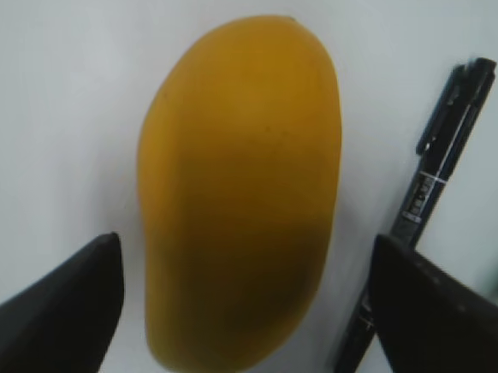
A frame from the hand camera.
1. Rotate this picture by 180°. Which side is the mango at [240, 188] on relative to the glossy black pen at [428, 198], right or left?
Right
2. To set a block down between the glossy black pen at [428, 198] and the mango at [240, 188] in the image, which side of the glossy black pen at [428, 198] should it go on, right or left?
Left
